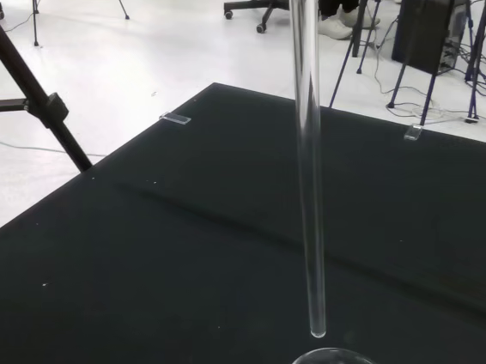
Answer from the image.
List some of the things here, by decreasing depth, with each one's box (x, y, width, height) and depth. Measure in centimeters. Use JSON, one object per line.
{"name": "white shoe", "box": [340, 9, 40, 20], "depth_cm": 329.5}
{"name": "white shoe", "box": [318, 15, 34, 24], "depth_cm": 327.0}

